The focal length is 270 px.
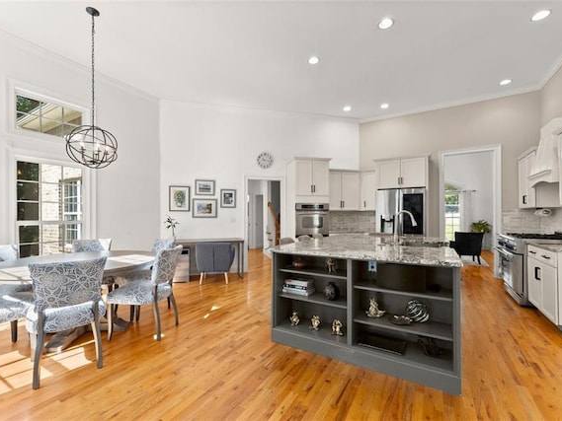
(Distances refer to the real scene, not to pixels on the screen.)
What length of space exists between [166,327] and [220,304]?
0.89 metres

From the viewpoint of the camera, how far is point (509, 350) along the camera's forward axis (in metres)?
2.53

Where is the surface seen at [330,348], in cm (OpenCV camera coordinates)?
(42, 119, 236)

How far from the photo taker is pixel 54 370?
85.6 inches

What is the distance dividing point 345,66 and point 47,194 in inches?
188

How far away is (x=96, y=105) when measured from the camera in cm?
431

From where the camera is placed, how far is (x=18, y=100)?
11.6ft

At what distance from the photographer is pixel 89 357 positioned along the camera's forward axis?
2.38m

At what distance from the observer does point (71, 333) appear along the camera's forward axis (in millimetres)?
2721

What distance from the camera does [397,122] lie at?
6.23 m

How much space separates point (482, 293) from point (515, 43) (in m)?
3.53

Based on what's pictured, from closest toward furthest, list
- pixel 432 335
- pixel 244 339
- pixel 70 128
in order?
pixel 432 335
pixel 244 339
pixel 70 128

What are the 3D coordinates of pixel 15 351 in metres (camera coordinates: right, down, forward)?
(-2.46, 1.30, 2.47)

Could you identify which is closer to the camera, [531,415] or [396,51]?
[531,415]

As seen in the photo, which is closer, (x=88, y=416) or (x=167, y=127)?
(x=88, y=416)

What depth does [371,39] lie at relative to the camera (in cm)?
353

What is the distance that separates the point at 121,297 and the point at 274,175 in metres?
3.94

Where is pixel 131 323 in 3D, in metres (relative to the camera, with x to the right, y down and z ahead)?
(-1.72, 1.30, 3.09)

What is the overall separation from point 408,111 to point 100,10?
5739 millimetres

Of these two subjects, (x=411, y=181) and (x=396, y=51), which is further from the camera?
(x=411, y=181)

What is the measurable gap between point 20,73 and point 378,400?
5.33 m

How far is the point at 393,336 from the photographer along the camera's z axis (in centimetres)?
238

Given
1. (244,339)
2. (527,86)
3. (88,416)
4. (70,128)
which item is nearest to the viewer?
(88,416)
